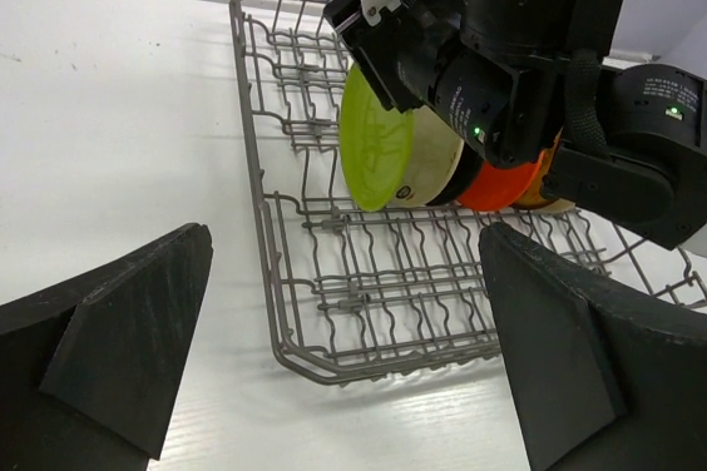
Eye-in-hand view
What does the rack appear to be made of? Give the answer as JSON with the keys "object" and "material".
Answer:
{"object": "rack", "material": "wire, probably coated metal"}
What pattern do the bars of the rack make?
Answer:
The bars cross to form an open wire grid, with many of them bent into wavy shapes.
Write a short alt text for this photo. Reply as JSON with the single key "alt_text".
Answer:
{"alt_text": "Robot gripper fingers above a grey wire rack holding a row of colourful dishes on a white surface"}
Is the orange-red plate at (502, 189) located on the left relative to the gripper in this image? Write 1 for yes and 0 for no.
Answer:
0
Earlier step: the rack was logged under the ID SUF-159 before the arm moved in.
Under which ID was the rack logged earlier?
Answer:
SUF-159
Measure the sideways offset of the dish rack at (250, 133) from the jaws. Measure in inches. Roughly is fine. Reply in plain English.
Answer:
The TCP must translate sideways to align with the dish rack at (250, 133), by 4 inches to the left.
How far forward is the orange-red plate at (502, 189), measured from the fingertips along where the gripper points? Measure in inches. Roughly is fine. Reply in plain English.
Answer:
The remaining forward travel before the fingers are even with the orange-red plate at (502, 189) is 9 inches.
